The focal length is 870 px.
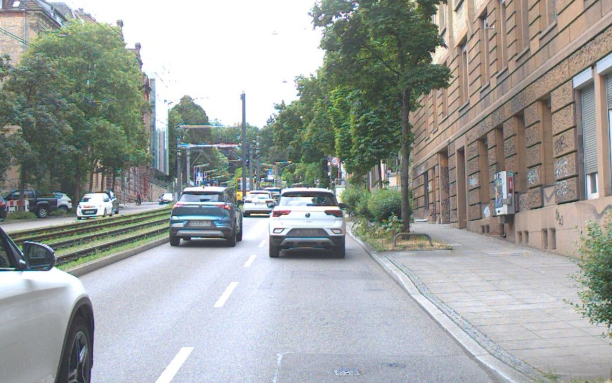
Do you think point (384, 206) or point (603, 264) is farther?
point (384, 206)

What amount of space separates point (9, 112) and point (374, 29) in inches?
1328

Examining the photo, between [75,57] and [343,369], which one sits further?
[75,57]

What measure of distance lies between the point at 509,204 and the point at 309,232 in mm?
5385

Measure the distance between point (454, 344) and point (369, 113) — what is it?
18.5 metres

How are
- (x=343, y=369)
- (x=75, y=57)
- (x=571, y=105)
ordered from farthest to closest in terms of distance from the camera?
(x=75, y=57) > (x=571, y=105) > (x=343, y=369)

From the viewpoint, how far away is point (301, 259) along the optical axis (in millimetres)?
19576

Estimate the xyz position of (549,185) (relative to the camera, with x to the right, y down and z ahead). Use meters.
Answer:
(5.33, -0.12, 18.92)

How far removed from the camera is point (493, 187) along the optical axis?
2390 centimetres

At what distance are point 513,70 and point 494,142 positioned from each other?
250 cm

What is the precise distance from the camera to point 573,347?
8.10 m

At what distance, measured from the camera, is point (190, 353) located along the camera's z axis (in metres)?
8.30

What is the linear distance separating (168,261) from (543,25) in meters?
9.61

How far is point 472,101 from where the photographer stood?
2731cm

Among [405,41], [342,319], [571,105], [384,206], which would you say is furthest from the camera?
[384,206]

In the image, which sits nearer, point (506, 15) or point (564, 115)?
point (564, 115)

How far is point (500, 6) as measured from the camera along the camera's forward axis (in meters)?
23.6

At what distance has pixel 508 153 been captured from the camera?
72.3 ft

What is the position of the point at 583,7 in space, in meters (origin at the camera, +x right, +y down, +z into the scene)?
(5.25, -3.32, 16.36)

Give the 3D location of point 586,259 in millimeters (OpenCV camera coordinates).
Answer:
(1888, 435, 5816)

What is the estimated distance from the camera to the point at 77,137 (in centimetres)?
6135

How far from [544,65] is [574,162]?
120 inches

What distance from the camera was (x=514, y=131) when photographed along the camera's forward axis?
841 inches
